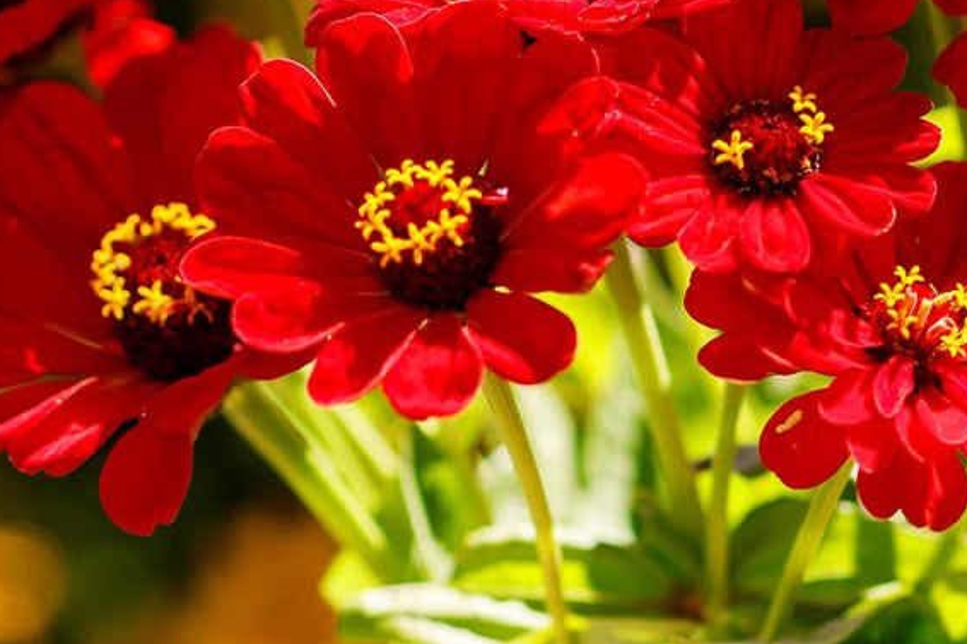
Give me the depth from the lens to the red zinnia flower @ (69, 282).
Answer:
20.7 inches.
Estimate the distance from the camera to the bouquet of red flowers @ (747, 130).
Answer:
19.9 inches.
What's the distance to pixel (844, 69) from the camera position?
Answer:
20.0 inches.
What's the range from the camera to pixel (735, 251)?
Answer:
19.5 inches.
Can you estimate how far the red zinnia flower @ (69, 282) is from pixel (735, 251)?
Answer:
3.5 inches.
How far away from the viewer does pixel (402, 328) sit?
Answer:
19.4 inches.
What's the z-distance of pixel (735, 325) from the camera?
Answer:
19.4 inches.
